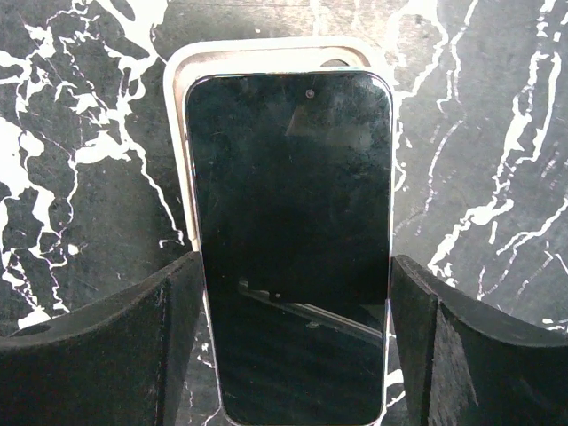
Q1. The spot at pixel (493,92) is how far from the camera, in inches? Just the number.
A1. 5.9

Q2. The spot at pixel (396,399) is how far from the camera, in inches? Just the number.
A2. 8.5

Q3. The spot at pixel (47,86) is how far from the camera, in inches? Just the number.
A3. 5.5

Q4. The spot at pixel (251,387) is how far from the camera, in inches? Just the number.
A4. 6.3

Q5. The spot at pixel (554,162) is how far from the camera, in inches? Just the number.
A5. 6.5

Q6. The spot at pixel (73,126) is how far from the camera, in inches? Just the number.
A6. 5.7

